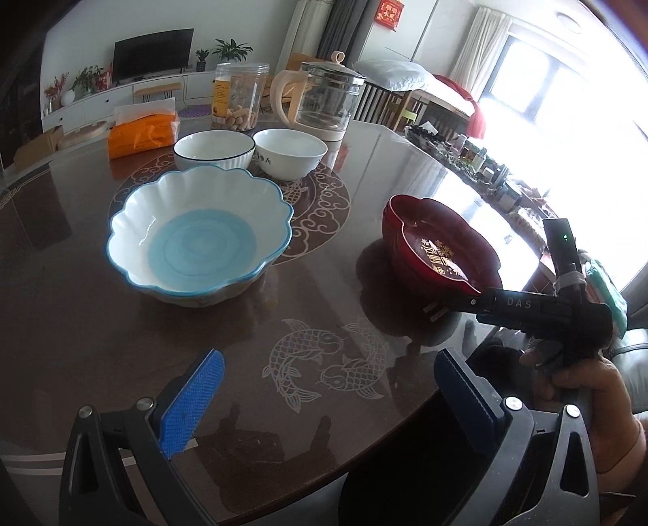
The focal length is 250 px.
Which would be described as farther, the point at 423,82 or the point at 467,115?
the point at 467,115

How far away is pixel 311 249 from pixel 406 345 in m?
0.145

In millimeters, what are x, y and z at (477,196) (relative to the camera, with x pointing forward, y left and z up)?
(612, -441, 240)

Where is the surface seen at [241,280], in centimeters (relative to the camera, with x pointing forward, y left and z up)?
(16.6, 6.0, -0.2)

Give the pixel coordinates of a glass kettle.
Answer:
(324, 100)

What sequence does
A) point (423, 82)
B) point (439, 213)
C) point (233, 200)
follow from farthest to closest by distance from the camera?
point (423, 82), point (439, 213), point (233, 200)

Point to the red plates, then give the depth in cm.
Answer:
(438, 246), 32.9 cm

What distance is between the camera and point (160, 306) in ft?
0.610

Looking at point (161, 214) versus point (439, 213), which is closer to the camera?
point (161, 214)

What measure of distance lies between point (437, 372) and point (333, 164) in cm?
43.3

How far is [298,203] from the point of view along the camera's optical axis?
0.330 meters

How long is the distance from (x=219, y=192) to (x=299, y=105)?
353 mm

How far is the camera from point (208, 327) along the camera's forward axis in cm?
19.0

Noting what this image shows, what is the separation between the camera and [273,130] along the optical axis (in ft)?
1.144

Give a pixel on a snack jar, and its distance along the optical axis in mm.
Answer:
(241, 96), 387 mm

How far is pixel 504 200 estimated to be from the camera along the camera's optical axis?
803 mm

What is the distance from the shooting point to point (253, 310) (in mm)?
213

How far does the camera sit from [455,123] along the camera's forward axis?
2.430 meters

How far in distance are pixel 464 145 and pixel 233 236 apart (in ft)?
4.159

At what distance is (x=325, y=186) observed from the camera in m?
0.377

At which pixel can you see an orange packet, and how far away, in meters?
(142,131), 0.301 meters
